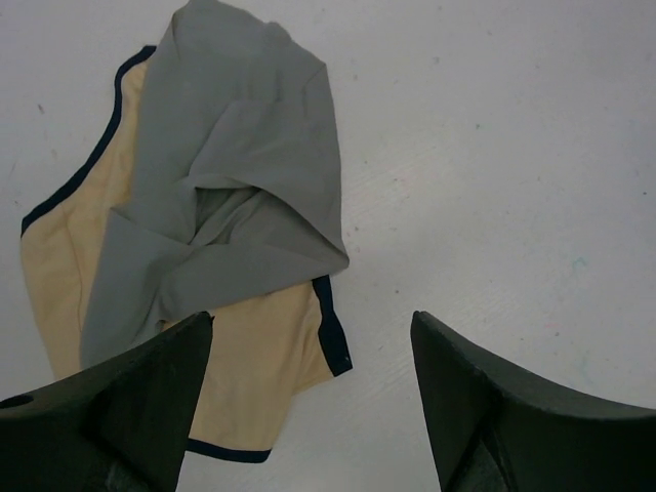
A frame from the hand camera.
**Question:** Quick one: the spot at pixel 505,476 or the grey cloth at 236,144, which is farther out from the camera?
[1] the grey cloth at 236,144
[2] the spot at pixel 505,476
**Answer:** [1]

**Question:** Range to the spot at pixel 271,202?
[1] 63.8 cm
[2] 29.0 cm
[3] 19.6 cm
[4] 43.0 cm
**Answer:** [2]

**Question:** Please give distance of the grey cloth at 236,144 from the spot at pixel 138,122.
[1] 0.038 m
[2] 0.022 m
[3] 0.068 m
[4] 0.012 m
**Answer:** [3]

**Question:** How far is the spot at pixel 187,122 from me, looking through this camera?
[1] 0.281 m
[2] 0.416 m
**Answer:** [1]

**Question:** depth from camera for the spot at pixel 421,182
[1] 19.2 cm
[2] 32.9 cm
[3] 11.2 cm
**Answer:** [2]

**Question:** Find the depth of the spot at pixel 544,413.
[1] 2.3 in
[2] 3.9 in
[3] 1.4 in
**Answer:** [1]

